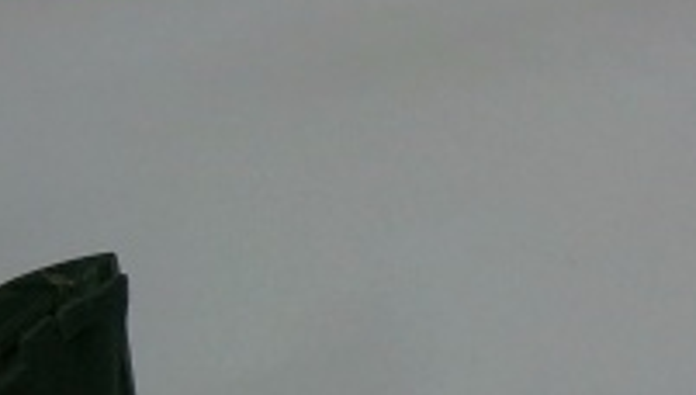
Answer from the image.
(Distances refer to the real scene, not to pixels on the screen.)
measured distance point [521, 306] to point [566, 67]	14 centimeters
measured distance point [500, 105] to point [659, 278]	10 centimeters
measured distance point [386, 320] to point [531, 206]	7 centimeters
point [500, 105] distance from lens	29 centimeters
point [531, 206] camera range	24 centimeters
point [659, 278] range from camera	22 centimeters
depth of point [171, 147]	27 centimeters
